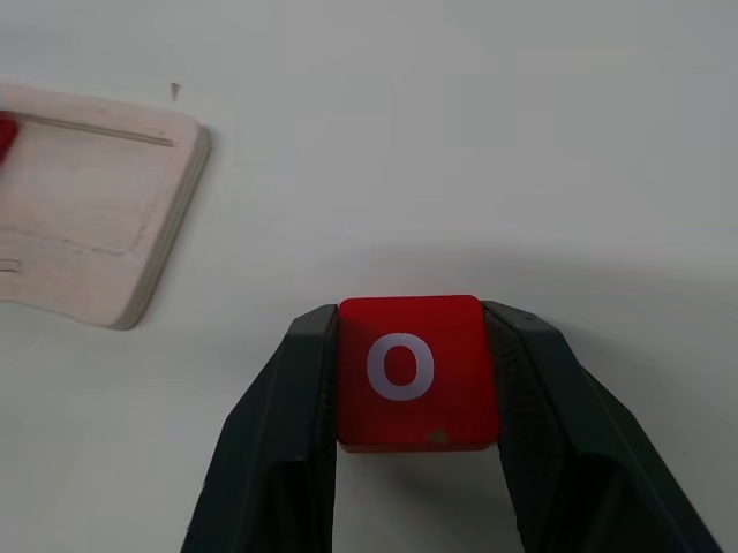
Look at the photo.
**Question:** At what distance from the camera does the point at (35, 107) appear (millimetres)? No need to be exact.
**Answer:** 145 mm

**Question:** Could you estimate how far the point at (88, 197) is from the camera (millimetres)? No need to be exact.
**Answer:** 134 mm

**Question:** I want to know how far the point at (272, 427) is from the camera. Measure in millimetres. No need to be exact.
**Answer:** 62 mm

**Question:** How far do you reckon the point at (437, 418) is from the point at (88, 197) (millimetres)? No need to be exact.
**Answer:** 118 mm

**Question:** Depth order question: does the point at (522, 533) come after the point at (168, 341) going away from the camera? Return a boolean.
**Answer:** False

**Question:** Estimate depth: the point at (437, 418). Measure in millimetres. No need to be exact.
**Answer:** 86 mm

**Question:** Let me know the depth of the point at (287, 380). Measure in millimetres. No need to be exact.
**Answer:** 68 mm

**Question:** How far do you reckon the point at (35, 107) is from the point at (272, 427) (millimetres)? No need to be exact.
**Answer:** 146 mm

